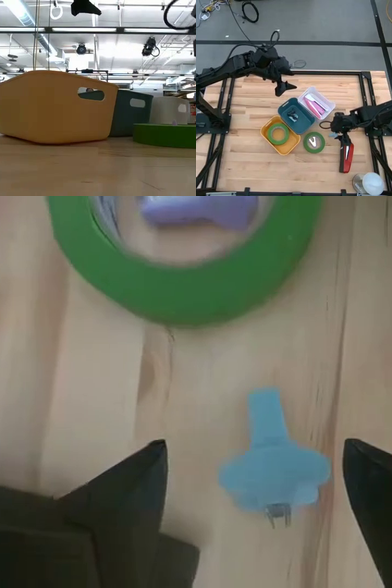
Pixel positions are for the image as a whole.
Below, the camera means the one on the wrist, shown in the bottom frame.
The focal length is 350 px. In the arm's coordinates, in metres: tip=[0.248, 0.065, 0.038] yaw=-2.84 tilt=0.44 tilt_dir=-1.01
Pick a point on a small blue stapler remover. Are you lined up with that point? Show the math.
Small blue stapler remover: pixel (272, 467)
Spot straight below the gripper: (259, 451)
Gap right in the image ≈ 0.005 m
Gap up in the image ≈ -0.006 m
Image right, in the arm's axes = (cos(yaw), sin(yaw)) = (cos(-2.84), sin(-2.84)) = (-0.955, -0.297)
Image up, in the arm's axes = (-sin(yaw), cos(yaw)) = (0.297, -0.955)
Move = gap right × image right + gap up × image up = 0.005 × (-0.955, -0.297) + (-0.006) × (0.297, -0.955) = (-0.007, 0.004) m
Target = tip + move = (0.248, 0.065) + (-0.007, 0.004) = (0.241, 0.069) m
Length of the move = √((-0.007)² + 0.004²) = 0.008 m
Lined up (within 0.02 m)? 0.008 < 0.02, so yes
